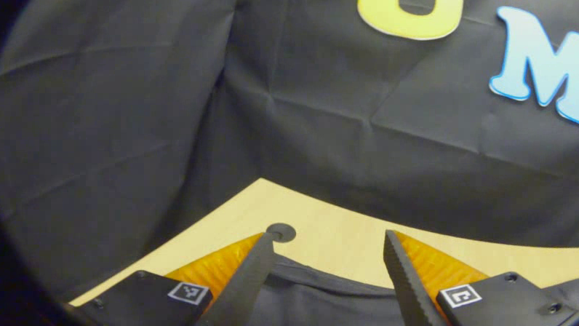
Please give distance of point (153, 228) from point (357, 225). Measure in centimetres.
About 90.3 centimetres.
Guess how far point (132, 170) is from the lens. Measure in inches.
Close to 29.7 inches.
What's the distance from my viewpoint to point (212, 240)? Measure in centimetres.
The camera is 43.2 centimetres from point (212, 240).
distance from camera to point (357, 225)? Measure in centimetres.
Maybe 51.6 centimetres.
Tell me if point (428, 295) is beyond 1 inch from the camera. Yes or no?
yes
